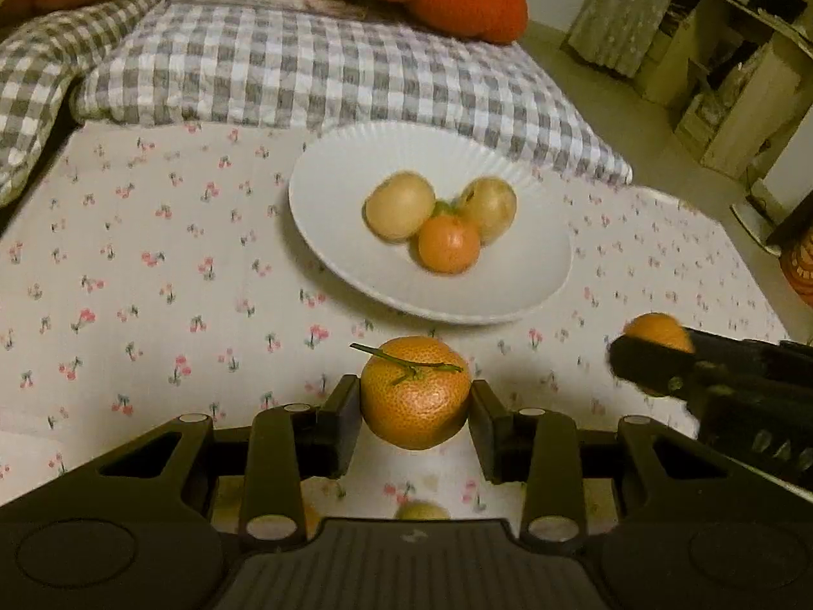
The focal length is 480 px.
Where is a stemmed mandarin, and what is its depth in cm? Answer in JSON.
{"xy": [414, 398], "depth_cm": 13.6}
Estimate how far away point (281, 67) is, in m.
0.40
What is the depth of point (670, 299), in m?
0.42
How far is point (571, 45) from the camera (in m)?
2.18
